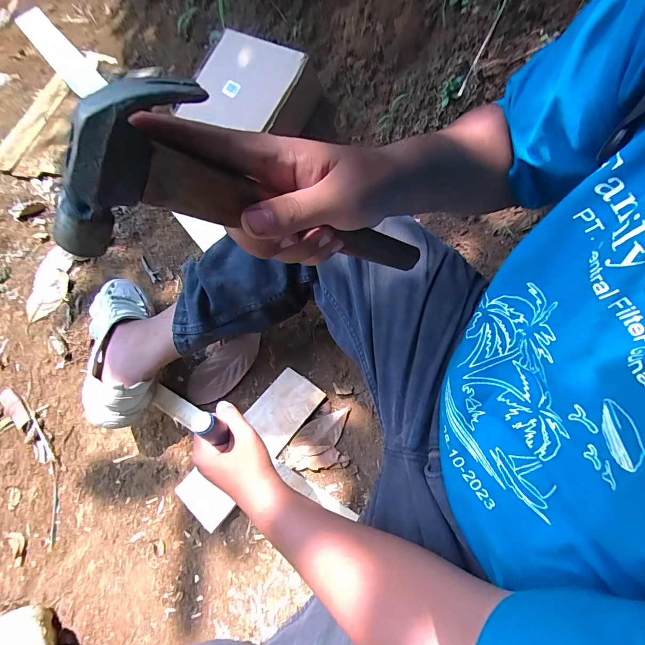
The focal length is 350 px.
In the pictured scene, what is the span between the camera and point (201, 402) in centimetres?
61.8

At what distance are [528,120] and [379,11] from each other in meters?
0.60

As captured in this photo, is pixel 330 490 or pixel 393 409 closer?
pixel 393 409

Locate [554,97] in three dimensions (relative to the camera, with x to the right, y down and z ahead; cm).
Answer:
(17.4, -16.8, 25.9)

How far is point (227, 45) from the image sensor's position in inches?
31.02

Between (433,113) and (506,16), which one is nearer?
(506,16)

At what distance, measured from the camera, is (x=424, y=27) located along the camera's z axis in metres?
0.63

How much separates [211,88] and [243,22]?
0.30m

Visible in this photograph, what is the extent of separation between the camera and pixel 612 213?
0.21 m

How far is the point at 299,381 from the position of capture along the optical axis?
2.046 ft

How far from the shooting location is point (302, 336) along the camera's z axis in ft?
2.18

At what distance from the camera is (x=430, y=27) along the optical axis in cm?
62.1

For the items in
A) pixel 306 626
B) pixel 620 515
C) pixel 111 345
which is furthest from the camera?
pixel 111 345

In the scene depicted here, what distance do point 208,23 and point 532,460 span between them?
125.6 centimetres

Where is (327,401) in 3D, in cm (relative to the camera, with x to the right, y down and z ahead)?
(0.8, 14.1, 62.1)

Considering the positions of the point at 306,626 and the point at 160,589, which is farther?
the point at 160,589

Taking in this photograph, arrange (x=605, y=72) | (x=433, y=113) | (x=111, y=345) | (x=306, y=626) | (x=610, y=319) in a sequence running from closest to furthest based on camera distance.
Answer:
(x=610, y=319) → (x=605, y=72) → (x=306, y=626) → (x=111, y=345) → (x=433, y=113)

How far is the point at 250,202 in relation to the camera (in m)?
0.20

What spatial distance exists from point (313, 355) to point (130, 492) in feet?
1.27

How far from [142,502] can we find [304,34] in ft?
3.41

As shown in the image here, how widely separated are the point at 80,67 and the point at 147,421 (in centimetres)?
117.4

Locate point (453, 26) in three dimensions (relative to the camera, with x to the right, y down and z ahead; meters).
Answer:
(0.224, -0.507, 0.591)

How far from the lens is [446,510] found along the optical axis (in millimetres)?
317
